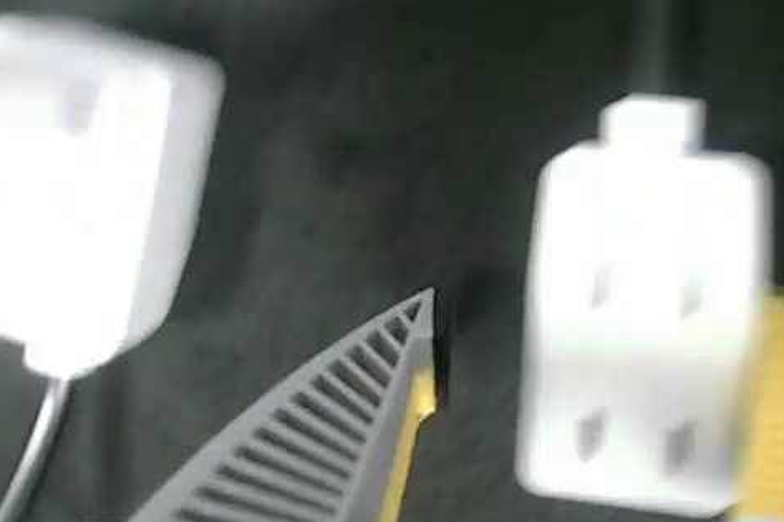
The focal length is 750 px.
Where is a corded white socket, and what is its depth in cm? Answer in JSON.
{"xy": [91, 120], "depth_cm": 10.0}
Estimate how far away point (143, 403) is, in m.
0.137
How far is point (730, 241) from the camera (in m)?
0.094
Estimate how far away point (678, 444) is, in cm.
9.6
